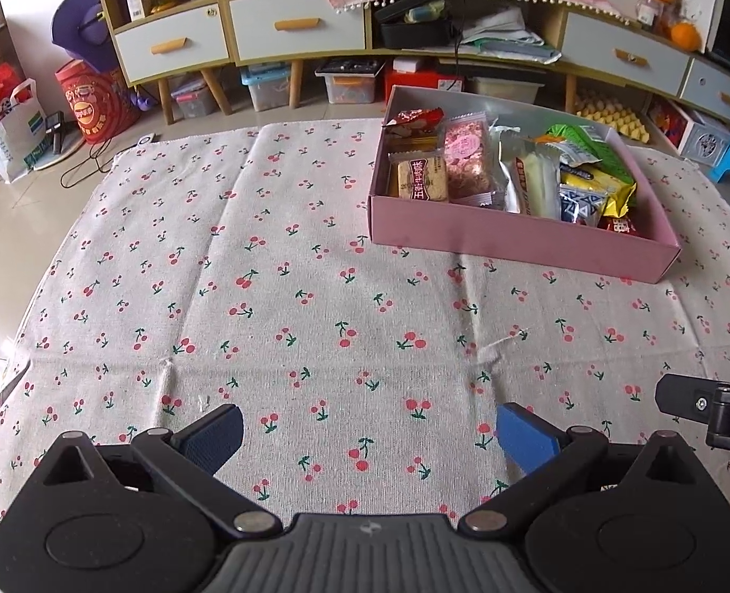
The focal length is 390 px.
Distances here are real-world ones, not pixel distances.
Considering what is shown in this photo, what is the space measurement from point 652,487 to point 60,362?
352 millimetres

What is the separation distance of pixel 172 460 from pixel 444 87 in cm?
116.5

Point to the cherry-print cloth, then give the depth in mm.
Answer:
(294,294), 269 mm

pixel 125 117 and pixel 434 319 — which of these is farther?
pixel 125 117

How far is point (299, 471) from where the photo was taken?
0.645 feet

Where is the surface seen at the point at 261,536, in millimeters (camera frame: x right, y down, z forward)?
(-17, 39, 55)

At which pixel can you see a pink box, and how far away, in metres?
(521, 238), 0.263 metres

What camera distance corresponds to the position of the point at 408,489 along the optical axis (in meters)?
0.188

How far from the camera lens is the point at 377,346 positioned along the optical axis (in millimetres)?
241

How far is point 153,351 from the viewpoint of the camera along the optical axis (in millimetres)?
245

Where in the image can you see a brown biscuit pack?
[422, 181]

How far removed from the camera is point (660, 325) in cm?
24.5

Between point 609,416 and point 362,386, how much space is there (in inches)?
6.30

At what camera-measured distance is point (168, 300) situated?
0.888 feet

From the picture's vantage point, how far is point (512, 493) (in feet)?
0.214

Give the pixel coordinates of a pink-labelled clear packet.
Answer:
(465,159)

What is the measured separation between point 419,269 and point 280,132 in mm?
243

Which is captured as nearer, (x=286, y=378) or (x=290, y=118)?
(x=286, y=378)

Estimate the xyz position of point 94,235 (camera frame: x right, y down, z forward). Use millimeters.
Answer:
(-270, -65, 323)

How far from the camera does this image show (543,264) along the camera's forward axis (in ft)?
0.918

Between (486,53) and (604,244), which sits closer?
(604,244)
